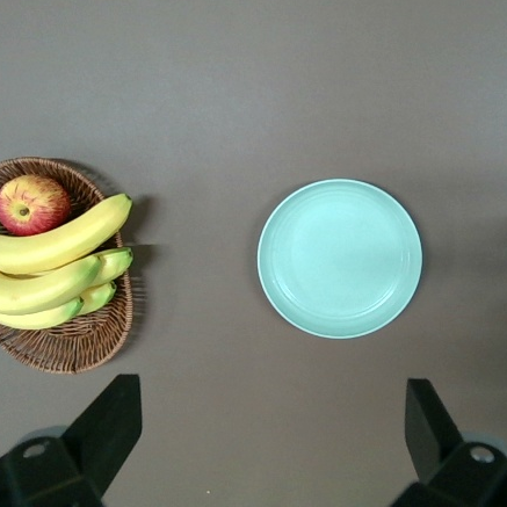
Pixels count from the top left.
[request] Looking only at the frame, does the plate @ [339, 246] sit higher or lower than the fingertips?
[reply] Higher.
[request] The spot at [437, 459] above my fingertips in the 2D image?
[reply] No.
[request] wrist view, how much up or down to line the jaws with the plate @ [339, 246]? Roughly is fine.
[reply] 1 cm up.
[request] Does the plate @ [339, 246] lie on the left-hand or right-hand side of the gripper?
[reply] Right.
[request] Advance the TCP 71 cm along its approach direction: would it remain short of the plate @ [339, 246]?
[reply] No.
